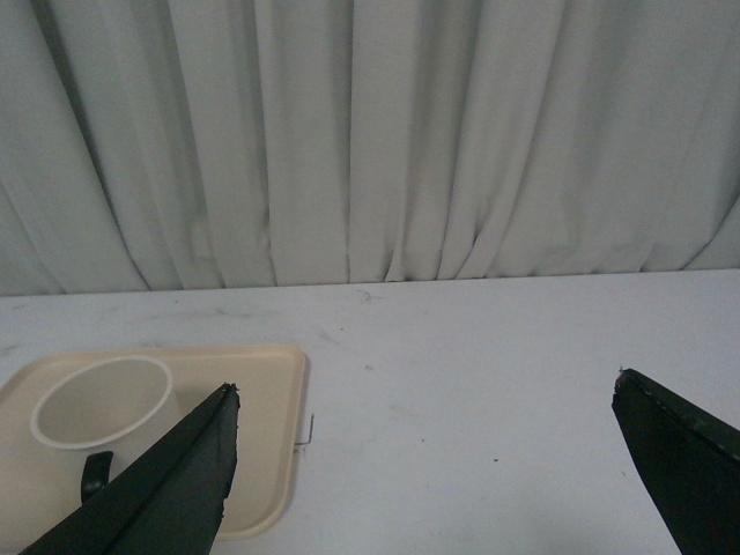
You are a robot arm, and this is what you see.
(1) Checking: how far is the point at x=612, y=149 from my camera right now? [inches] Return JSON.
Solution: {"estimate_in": 21.3}
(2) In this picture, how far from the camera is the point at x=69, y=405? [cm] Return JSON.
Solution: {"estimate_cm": 34.5}
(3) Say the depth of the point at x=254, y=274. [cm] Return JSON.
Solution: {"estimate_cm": 62.6}
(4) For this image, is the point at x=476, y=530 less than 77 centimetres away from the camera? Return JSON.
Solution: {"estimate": true}
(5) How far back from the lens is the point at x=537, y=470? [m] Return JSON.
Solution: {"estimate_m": 0.385}
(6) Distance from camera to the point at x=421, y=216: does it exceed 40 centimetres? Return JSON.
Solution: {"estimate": true}
